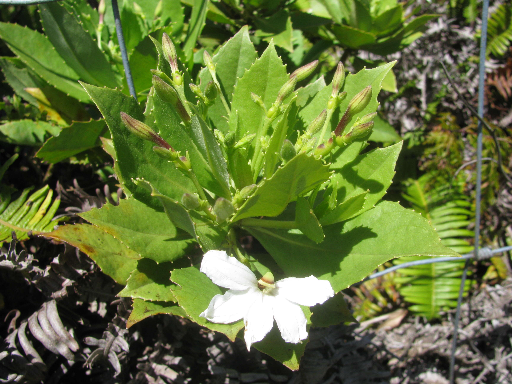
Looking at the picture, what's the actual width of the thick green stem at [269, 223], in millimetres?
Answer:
roughly 3 mm
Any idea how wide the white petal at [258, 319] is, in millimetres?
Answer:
roughly 9 mm
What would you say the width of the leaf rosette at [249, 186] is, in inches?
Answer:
roughly 5.0 in
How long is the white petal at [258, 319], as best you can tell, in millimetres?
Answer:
roughly 19 mm
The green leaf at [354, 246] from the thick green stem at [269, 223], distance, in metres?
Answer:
roughly 0.033 m
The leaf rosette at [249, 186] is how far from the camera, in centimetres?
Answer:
roughly 15.7 cm
